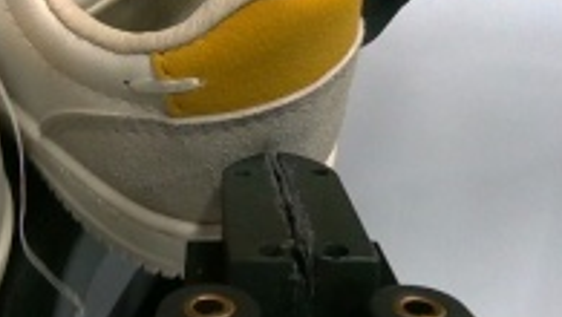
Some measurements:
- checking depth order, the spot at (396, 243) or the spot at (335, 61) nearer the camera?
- The spot at (335, 61).
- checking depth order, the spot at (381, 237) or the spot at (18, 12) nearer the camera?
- The spot at (18, 12).
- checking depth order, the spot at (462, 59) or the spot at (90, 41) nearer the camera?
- The spot at (90, 41).
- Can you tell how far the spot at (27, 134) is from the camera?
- 12.2 cm.
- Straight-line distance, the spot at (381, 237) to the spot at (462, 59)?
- 14.0 cm.
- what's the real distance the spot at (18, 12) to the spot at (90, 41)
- 1.4 cm.
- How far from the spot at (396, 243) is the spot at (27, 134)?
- 18.6 cm.
